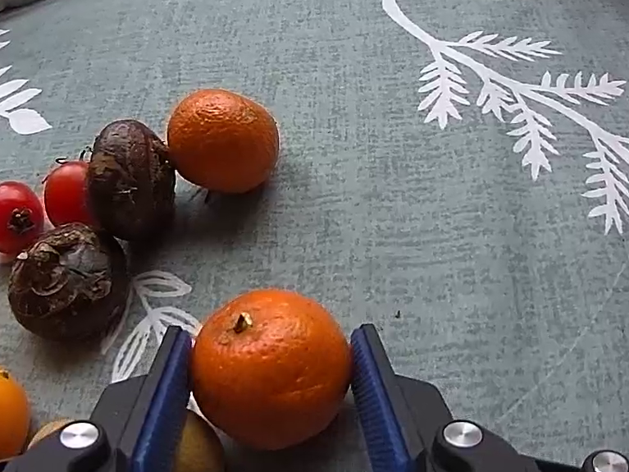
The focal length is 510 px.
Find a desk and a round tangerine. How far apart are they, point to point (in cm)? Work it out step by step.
Desk: pixel (522, 244), depth ≈ 14.3 cm
Round tangerine: pixel (270, 367), depth ≈ 10.5 cm
Offset in the image plane ≈ 8.2 cm
Depth offset = 14.3 - 10.5 = 3.8 cm
Distance = √(offset in the image plane² + depth offset²) = √(8.2² + 3.8²) = 9.0 cm
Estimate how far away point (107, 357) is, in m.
0.15
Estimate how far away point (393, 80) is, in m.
0.21
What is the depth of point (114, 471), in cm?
7.1
